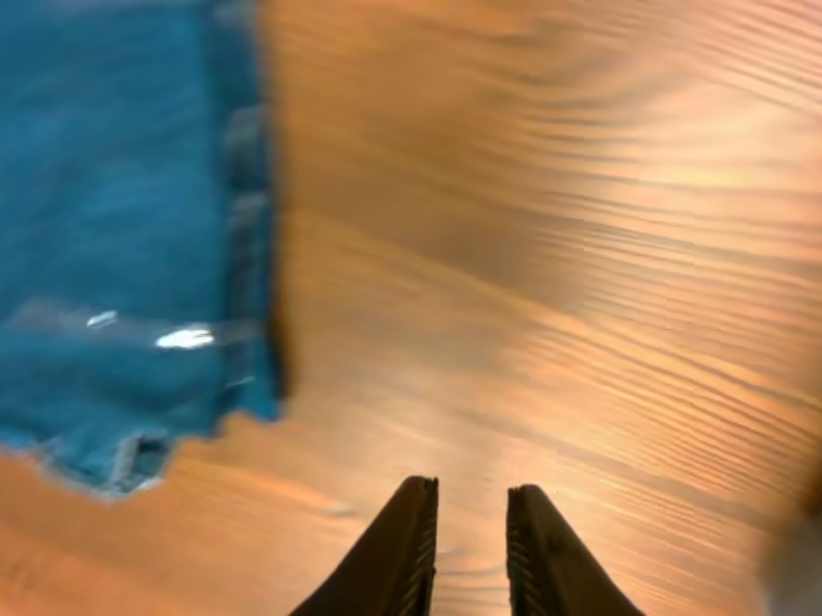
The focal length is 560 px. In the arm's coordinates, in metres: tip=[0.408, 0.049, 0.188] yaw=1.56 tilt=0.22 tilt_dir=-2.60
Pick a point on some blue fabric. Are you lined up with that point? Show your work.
Blue fabric: pixel (100, 207)
Where the gripper would land: (519, 272)
Offset right in the image ≈ -0.190 m
Offset up in the image ≈ 0.034 m
Image right, in the arm's axes = (cos(yaw), sin(yaw)) = (cos(1.56), sin(1.56)) = (0.011, 1.000)
Image up, in the arm's axes = (-sin(yaw), cos(yaw)) = (-1.000, 0.011)
Move = offset right · image right + offset up · image up = -0.190 · (0.011, 1.000) + 0.034 · (-1.000, 0.011) = (-0.036, -0.190) m
New position = tip + move = (0.408, 0.049) + (-0.036, -0.190) = (0.372, -0.141) m
Distance to move = √((-0.036)² + (-0.190)²) = 0.193 m
Lined up (within 0.02 m)? 0.193 ≥ 0.02, so no
